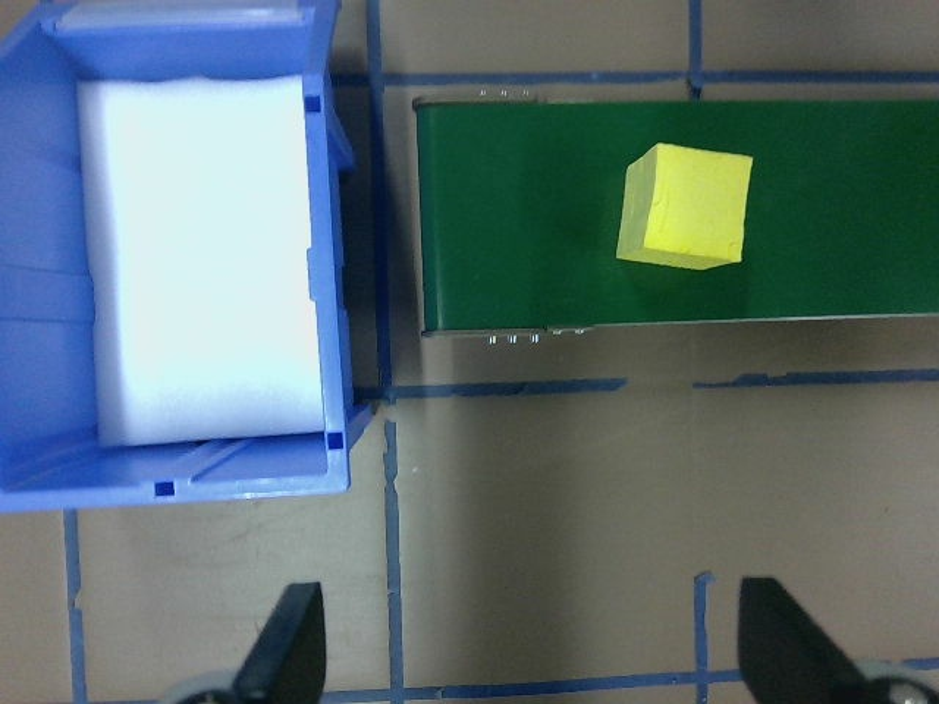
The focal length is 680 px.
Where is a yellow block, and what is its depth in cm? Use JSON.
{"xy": [685, 194], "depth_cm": 39.4}
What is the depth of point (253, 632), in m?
0.524
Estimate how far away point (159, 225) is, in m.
0.474
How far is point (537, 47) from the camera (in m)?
0.514
